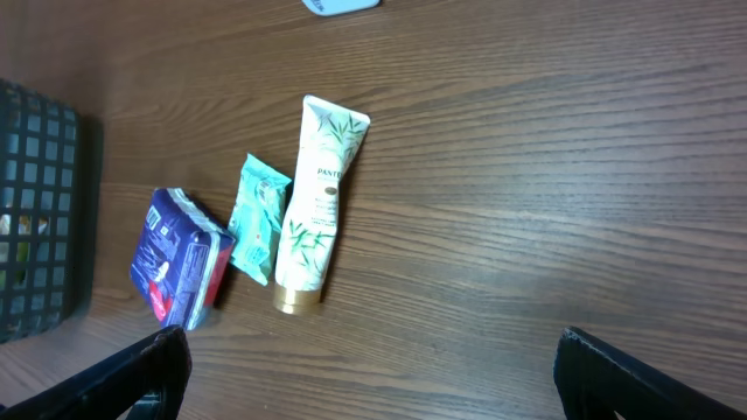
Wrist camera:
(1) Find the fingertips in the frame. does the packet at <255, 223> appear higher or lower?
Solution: higher
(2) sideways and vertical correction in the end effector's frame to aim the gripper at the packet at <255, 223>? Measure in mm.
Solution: left 131 mm; down 121 mm
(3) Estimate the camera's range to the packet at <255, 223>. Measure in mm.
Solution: approx. 425 mm
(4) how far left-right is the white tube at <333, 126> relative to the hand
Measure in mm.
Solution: left 37 mm
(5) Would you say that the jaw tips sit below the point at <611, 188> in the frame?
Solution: yes
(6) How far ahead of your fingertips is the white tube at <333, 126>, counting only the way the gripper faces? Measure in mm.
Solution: approx. 294 mm
